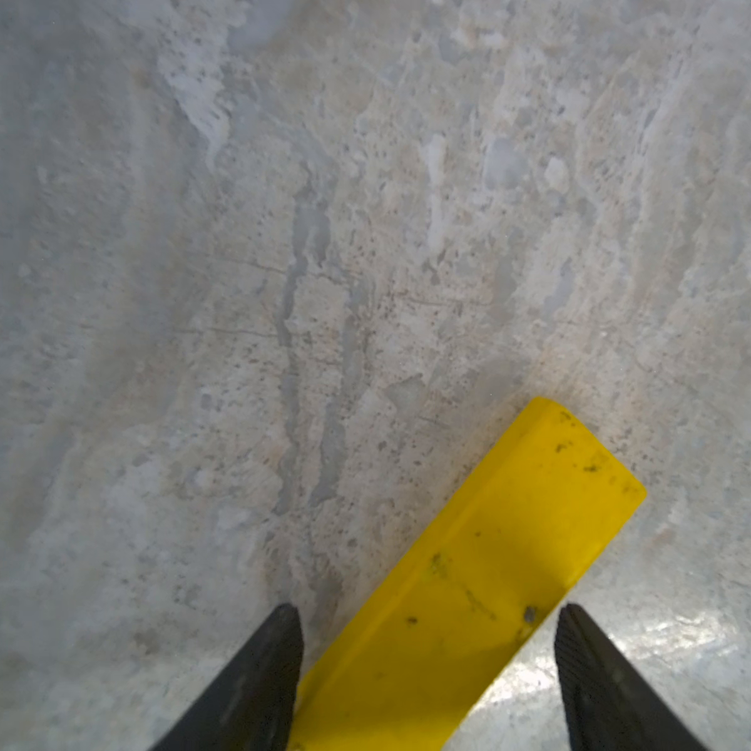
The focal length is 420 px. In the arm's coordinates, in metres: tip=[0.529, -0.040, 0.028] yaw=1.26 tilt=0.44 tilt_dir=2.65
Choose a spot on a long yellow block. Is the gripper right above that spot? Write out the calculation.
Long yellow block: at (495, 560)
Going straight down, the gripper lands at: (432, 620)
Offset right in the image ≈ 0.012 m
Offset up in the image ≈ 0.016 m
Image right, in the arm's axes = (cos(yaw), sin(yaw)) = (cos(1.26), sin(1.26)) = (0.306, 0.952)
Image up, in the arm's axes = (-sin(yaw), cos(yaw)) = (-0.952, 0.306)
Move = offset right * image right + offset up * image up = 0.012 * (0.306, 0.952) + 0.016 * (-0.952, 0.306) = (-0.012, 0.016) m
New position = tip + move = (0.529, -0.040) + (-0.012, 0.016) = (0.517, -0.024) m
Distance to move = sqrt((-0.012)^2 + 0.016^2) = 0.02000 m
Lined up (within 0.02 m)? 0.02000 >= 0.02, so no
